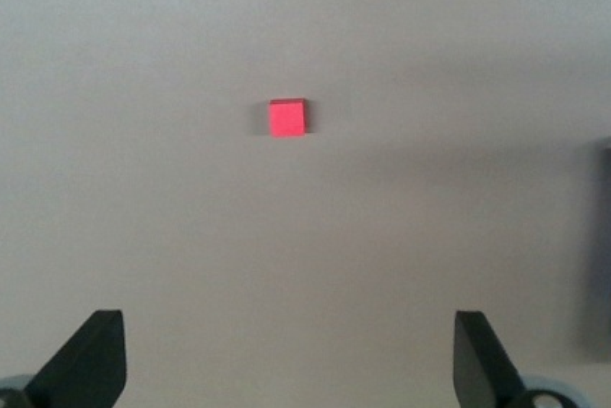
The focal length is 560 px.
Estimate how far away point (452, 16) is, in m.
0.580
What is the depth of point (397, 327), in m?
0.657
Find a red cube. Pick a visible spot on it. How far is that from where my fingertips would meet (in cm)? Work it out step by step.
Where the fingertips would meet: at (291, 348), depth ≈ 16.4 cm
Red cube: at (286, 116), depth ≈ 57.8 cm
Ahead = object depth - fingertip depth = 57.8 - 16.4 = 41.4 cm
Right of the fingertips ≈ -3.1 cm
Down from the fingertips ≈ -8.3 cm
Distance = sqrt(ahead^2 + right^2 + down^2) = sqrt(41.4^2 + (-3.1)^2 + (-8.3)^2) = 42.3 cm
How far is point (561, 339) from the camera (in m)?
0.659
